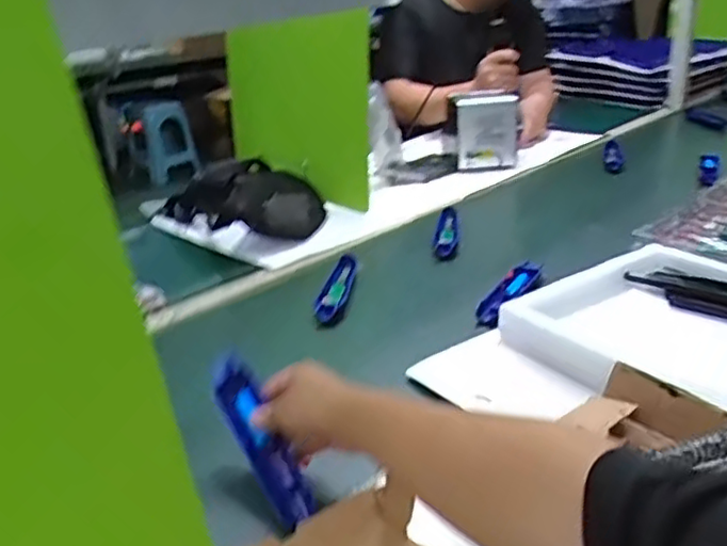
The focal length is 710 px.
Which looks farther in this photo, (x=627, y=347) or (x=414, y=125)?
(x=414, y=125)

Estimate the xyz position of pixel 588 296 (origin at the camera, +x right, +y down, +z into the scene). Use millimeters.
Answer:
(253, 27, 790)

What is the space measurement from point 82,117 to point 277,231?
85.2 cm

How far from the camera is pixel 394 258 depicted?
3.291 ft

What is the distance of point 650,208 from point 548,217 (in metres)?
0.19

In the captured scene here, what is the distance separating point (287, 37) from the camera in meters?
1.09

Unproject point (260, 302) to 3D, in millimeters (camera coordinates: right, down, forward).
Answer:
(-129, 37, 888)

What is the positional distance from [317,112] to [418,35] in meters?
0.59

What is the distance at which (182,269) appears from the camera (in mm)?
1108

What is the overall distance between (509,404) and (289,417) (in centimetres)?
24.2

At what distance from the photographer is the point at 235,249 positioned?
1.07 m

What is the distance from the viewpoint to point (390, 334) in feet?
2.95

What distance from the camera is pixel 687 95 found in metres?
1.67

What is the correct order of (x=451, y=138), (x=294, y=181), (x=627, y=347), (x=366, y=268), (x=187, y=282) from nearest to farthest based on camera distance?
(x=627, y=347) < (x=366, y=268) < (x=187, y=282) < (x=294, y=181) < (x=451, y=138)

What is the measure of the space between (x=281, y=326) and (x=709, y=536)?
0.64 meters

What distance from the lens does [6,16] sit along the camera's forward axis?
0.27 m

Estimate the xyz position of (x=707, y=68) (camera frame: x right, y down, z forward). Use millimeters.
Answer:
(785, -466, 1590)

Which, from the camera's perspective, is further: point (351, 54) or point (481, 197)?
point (481, 197)

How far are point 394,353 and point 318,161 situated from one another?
1.600 feet

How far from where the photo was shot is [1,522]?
40.1 centimetres

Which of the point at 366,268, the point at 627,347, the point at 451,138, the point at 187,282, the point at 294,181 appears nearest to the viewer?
the point at 627,347

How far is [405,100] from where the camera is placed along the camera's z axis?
1553 millimetres

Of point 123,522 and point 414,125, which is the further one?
point 414,125
